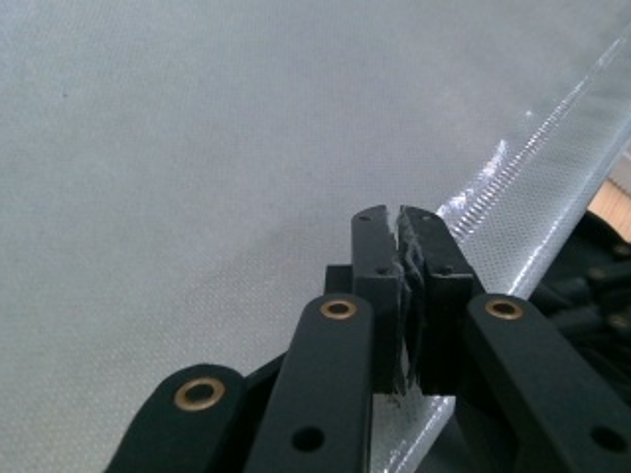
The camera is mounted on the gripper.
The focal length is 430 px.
Has point (499, 336) got more than 2 inches of space between it and the camera?
Answer: Yes.
depth from camera for point (560, 418)
Report lengths in inches.
Answer: Roughly 1.9 inches.
What's the range from the camera to point (442, 298)? Report lengths in inches.
Answer: Roughly 3.1 inches.
What is the depth value of point (533, 332)? Report lengths in inches.
Answer: Roughly 2.5 inches.
What's the depth of point (444, 290) in this frame? Report lengths in inches.
Answer: Roughly 3.1 inches.
Compute the depth of point (452, 310) in camera coordinates. Report lengths in inches.
Answer: Roughly 3.2 inches.
